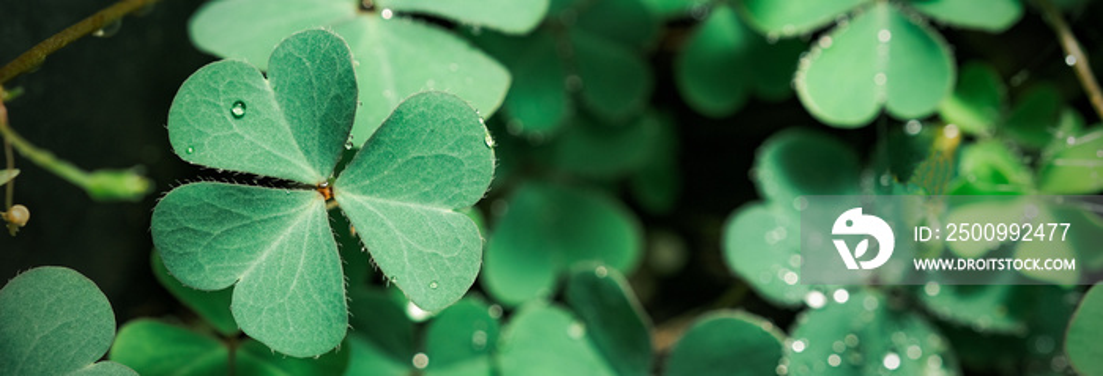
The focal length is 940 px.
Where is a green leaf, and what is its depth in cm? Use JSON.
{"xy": [421, 197], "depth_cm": 7.7}
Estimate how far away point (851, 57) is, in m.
0.10
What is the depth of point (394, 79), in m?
0.09
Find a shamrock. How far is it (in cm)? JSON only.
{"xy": [295, 213], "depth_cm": 7.7}
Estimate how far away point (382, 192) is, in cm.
7.8
